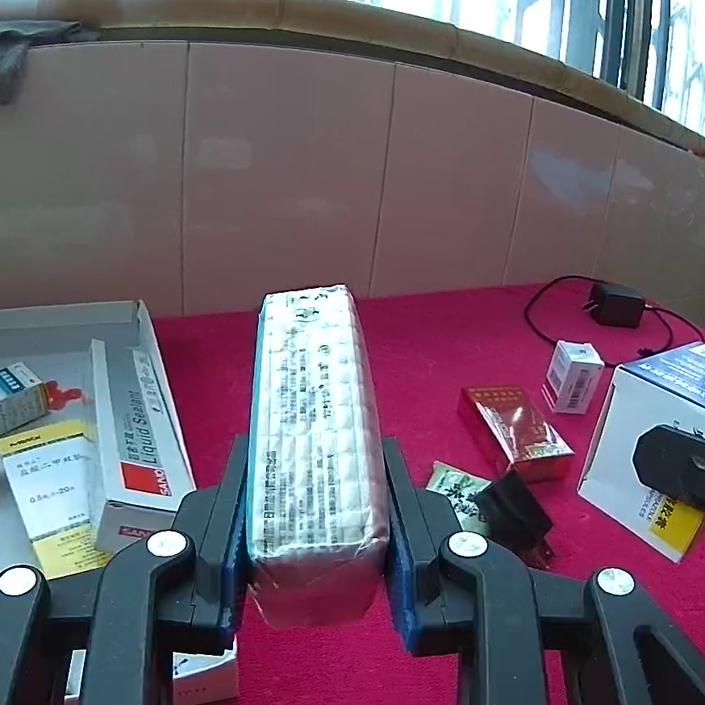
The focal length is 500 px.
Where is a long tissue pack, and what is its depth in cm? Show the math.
Location: (316, 471)
Edge pixels: (249, 460), (382, 452)
Size in the image = sqrt((382 - 249)**2 + (460 - 452)**2) = 133 px
True size ~ 2.6 cm
Distance from the camera = focal length * true size / size in the image = 500 * 2.6 / 133 = 9.8 cm
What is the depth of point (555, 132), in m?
0.54
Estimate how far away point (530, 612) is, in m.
0.06
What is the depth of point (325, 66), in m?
0.41
